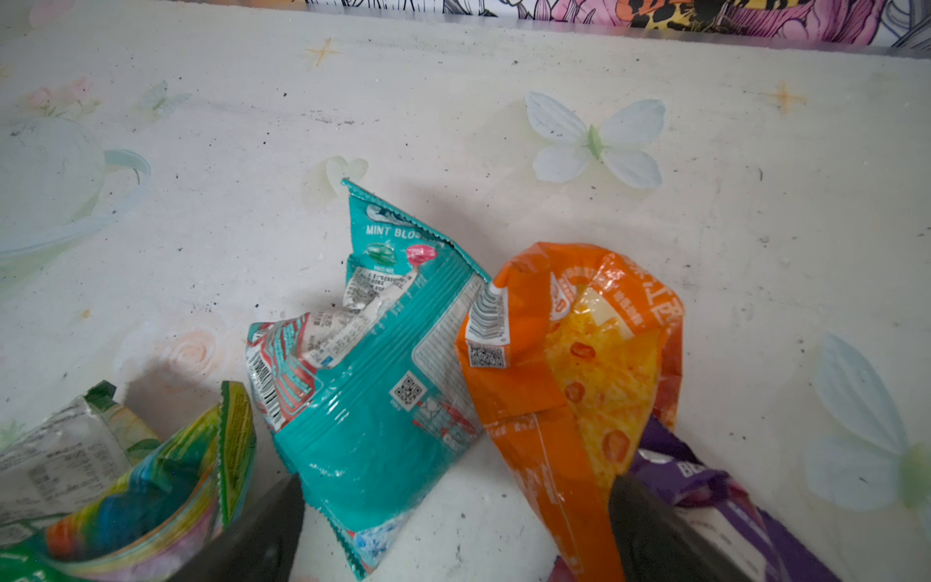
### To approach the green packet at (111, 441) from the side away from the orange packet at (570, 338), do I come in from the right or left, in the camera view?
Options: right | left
left

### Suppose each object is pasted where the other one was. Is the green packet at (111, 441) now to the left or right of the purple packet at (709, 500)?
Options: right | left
right

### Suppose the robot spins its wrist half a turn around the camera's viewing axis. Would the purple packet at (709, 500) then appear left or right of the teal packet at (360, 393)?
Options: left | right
left

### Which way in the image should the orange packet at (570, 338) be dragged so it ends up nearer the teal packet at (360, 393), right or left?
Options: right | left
left

